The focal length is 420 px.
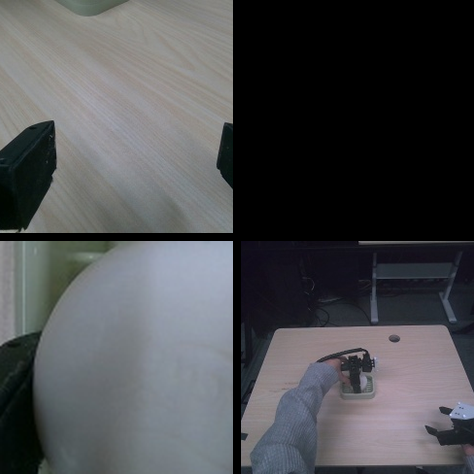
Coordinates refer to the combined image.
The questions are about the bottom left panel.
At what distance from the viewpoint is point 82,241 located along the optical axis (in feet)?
0.36

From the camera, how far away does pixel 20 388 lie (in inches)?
3.09

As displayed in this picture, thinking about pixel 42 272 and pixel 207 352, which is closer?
pixel 207 352

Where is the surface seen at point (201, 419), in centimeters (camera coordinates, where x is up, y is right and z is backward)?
(-1.0, 1.4, -6.8)

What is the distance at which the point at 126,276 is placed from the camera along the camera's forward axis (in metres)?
0.07

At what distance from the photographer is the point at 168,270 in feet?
0.22

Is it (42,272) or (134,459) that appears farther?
(42,272)

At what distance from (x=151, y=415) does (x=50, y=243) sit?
2.02 inches

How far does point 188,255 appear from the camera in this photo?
6.6 centimetres

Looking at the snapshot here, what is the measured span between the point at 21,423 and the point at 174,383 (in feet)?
0.10

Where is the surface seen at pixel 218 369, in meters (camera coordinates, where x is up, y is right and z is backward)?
(-0.002, 0.017, -0.066)

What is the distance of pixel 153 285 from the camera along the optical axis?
0.217ft

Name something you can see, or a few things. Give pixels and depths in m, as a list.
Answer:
- green tray (27,247): 0.097 m

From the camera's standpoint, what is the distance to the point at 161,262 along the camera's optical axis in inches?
2.63

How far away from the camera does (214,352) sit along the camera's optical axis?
0.215 ft

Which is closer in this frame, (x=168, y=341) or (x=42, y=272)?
(x=168, y=341)
